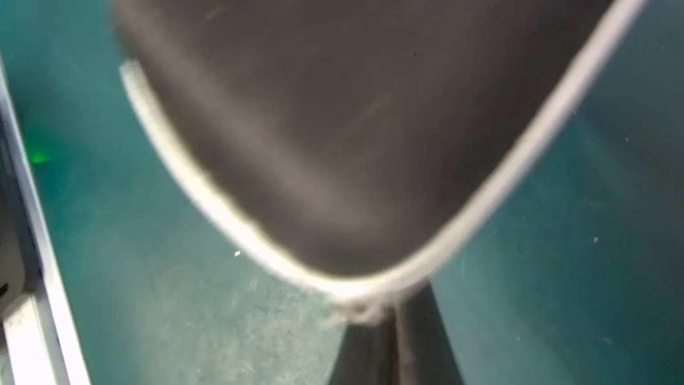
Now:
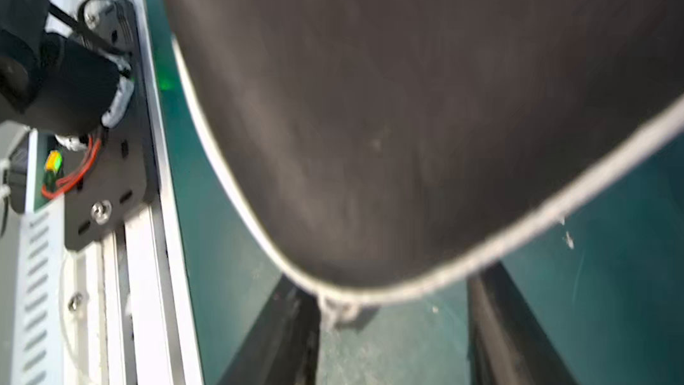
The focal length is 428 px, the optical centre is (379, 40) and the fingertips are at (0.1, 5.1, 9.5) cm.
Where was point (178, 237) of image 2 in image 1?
[69, 320]
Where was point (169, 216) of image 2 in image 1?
[56, 300]
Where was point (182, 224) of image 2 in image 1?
[73, 305]
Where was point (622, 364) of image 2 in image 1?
[502, 319]
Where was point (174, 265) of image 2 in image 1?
[68, 351]
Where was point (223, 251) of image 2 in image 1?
[123, 321]
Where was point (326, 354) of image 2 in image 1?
out of view
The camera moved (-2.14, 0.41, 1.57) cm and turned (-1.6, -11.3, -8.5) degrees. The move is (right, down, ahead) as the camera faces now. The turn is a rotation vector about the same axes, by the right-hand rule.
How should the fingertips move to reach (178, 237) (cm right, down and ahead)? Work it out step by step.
Same point in image 1: (69, 320)
Lens distortion: small, but non-square pixels can throw off triangulation
Estimated depth ≈ 28.3 cm
Right of the camera ≈ -13.4 cm
Down from the camera ≈ 12.2 cm
From the fingertips = (right, down, depth) - fingertips = (-13.4, 12.2, 28.3) - (0.1, 5.1, 9.5) = (-13.5, 7.1, 18.8) cm
If I closed now, would that point be between the fingertips? no
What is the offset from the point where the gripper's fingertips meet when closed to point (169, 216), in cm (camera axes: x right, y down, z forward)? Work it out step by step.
Same point in image 1: (56, 300)
Lens distortion: small, but non-square pixels can throw off triangulation
Estimated depth ≈ 29.3 cm
Right of the camera ≈ -14.5 cm
Down from the camera ≈ 11.3 cm
From the fingertips = (right, down, depth) - fingertips = (-14.5, 11.3, 29.3) - (0.1, 5.1, 9.5) = (-14.6, 6.2, 19.8) cm
If I closed now, would that point be between the fingertips? no
